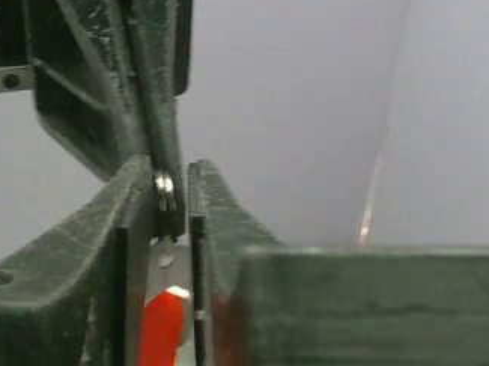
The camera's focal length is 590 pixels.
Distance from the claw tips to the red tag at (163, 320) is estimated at 37 mm.
